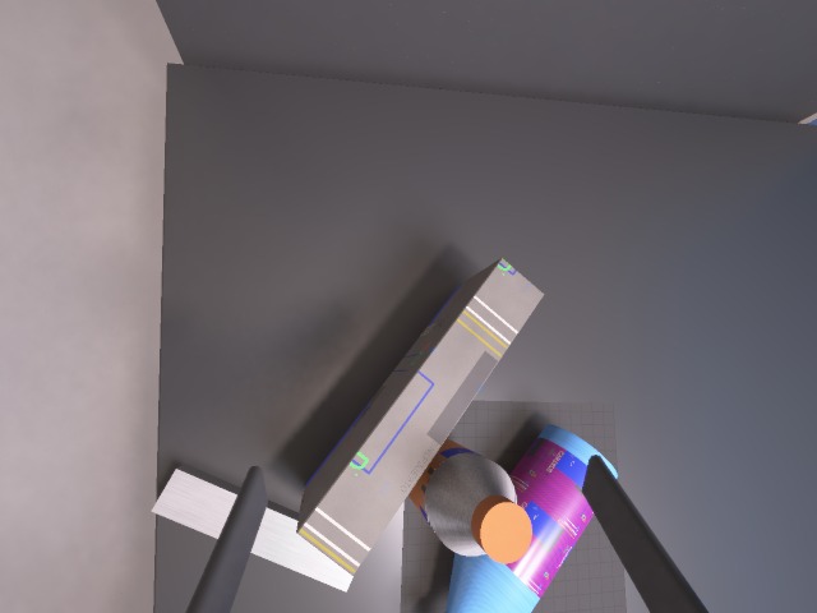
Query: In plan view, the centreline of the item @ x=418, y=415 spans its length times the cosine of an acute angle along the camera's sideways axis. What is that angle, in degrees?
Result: ~52 deg
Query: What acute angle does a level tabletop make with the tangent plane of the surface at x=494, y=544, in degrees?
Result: ~0 deg
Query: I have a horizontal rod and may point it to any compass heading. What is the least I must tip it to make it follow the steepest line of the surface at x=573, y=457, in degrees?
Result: ~35 deg
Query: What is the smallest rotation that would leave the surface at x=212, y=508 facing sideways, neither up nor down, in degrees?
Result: ~90 deg
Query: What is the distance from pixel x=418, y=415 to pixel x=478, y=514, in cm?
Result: ~6.8 centimetres
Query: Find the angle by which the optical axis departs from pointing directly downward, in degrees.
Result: ~16 deg
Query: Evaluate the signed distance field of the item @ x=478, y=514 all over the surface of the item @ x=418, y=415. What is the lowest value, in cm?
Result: ~0.8 centimetres
